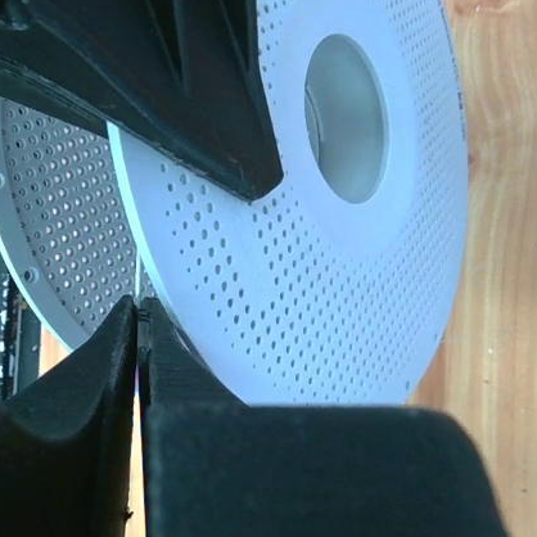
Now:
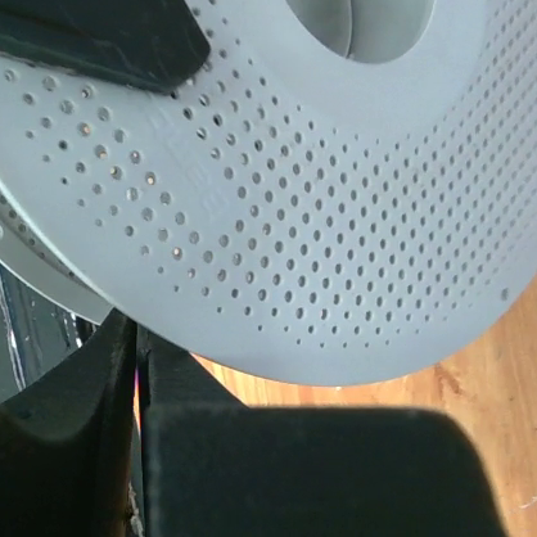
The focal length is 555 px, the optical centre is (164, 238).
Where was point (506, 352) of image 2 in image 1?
hidden
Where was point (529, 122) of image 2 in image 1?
[422, 264]
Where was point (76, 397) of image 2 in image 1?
on the gripper
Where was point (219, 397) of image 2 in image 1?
on the gripper
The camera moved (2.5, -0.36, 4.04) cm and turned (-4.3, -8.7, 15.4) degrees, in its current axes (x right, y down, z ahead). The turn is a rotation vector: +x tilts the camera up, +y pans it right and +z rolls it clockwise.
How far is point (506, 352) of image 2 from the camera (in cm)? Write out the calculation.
In image 1: hidden, so can't triangulate
Depth ≈ 27.2 cm
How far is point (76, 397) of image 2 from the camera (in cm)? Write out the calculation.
In image 1: it moves with the camera, so can't triangulate
Depth ≈ 8.1 cm
